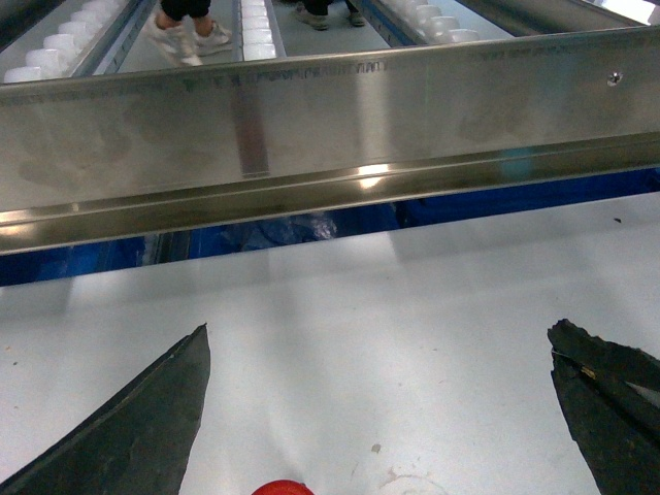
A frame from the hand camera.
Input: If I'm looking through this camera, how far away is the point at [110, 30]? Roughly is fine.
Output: It's about 39 centimetres away.
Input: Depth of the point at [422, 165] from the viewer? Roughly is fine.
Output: Estimated at 27 centimetres.
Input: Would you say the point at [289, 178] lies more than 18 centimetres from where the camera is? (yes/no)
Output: yes
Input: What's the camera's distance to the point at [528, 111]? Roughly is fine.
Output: 25 centimetres or so.
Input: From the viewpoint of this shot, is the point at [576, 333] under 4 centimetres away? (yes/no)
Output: no
